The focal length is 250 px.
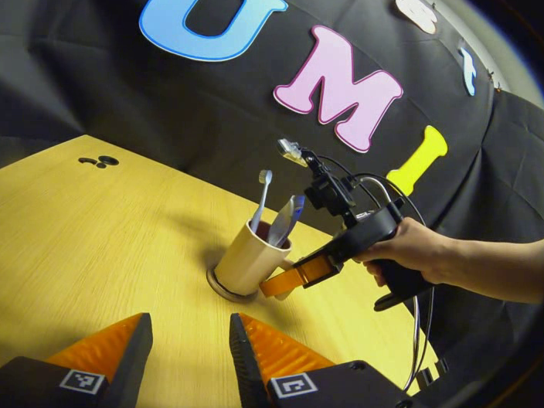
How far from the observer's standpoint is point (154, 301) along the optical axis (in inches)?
9.76

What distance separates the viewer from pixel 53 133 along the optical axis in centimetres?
43.5

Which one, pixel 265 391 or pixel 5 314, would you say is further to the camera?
pixel 5 314

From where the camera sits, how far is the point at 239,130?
62.0 cm

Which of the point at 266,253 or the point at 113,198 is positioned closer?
the point at 266,253

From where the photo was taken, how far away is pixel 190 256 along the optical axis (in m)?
0.367

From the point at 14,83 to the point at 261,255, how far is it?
0.699 meters

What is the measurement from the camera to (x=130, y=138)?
57.1cm

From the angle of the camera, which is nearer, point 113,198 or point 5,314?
point 5,314

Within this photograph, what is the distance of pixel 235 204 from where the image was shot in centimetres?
68.1

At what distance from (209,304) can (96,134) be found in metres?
0.589

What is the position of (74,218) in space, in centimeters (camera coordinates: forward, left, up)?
(26.9, 27.6, -2.3)

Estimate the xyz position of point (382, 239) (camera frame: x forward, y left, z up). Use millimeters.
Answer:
(271, -133, -45)

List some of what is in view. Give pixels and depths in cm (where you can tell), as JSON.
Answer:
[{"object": "cup", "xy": [249, 261], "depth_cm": 32.2}, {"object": "coaster", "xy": [222, 290], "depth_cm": 33.4}, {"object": "toothbrush", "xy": [262, 194]}, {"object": "desk", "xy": [42, 256], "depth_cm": 18.5}]

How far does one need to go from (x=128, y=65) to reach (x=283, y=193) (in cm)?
59.6

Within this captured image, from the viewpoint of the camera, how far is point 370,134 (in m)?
0.700

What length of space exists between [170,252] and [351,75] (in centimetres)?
67.0

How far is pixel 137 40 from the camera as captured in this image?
39.3 cm
